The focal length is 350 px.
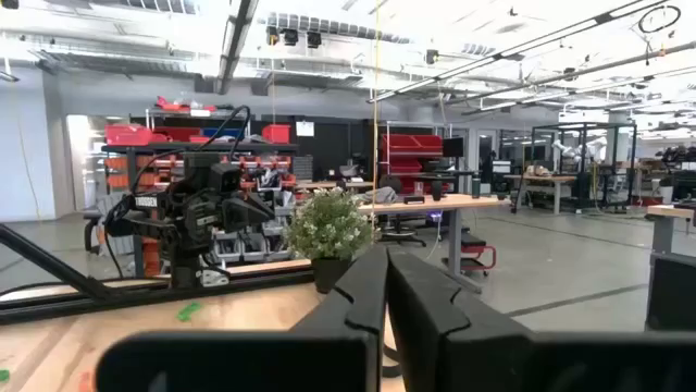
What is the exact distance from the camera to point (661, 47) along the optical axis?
4.54 meters

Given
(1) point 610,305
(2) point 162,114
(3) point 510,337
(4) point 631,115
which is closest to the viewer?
(3) point 510,337

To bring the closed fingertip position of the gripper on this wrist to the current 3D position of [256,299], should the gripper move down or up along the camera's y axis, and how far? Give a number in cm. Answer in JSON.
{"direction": "down", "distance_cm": 18.5}

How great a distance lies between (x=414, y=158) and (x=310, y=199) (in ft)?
14.15

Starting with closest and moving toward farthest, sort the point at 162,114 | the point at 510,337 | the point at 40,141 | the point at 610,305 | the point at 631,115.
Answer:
the point at 510,337, the point at 610,305, the point at 162,114, the point at 40,141, the point at 631,115

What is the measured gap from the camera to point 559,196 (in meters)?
5.88

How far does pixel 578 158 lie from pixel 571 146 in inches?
8.77

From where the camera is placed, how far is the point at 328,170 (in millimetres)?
5196

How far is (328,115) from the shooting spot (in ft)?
17.57

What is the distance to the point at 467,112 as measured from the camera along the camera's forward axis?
5.58 metres

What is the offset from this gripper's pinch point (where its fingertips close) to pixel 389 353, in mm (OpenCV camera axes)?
(46, 199, 383)

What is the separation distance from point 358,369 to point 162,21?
4.96 meters

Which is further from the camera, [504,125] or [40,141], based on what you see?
[504,125]

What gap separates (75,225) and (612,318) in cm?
605.2

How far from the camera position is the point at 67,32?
4.09 m

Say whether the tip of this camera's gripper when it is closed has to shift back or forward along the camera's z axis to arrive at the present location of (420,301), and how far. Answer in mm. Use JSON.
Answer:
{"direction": "back", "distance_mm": 39}

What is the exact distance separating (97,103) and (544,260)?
20.434 feet

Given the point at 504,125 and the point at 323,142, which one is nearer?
the point at 323,142

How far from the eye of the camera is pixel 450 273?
10.762 ft

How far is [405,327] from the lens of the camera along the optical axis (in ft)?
0.27

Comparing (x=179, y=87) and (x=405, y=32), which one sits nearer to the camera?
(x=405, y=32)

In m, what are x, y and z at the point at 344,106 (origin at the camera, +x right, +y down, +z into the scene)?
(-0.079, -1.407, 5.395)

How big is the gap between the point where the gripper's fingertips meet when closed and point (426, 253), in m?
4.03

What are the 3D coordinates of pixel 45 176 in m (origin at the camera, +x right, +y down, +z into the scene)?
(-4.125, -0.286, 4.717)

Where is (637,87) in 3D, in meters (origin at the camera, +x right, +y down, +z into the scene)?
(4.604, -1.760, 5.553)

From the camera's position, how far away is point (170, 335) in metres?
0.03

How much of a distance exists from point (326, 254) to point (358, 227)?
0.08 m
